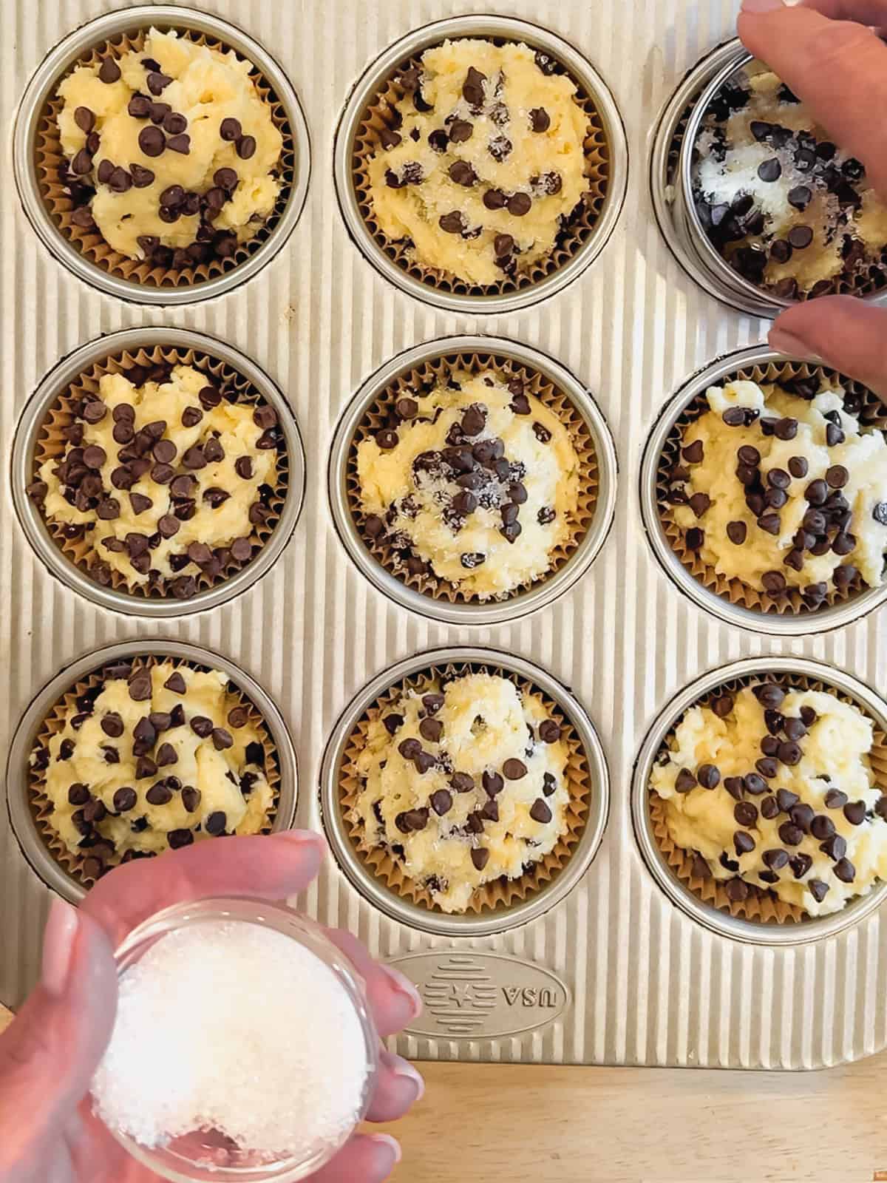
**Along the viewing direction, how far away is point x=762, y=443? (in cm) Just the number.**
36.4

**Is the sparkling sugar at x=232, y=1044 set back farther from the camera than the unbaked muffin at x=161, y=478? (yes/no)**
no

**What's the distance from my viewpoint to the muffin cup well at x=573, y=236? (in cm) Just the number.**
37.0

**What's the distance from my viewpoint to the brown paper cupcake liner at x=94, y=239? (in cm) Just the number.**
36.8

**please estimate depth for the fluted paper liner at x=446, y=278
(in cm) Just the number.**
36.7

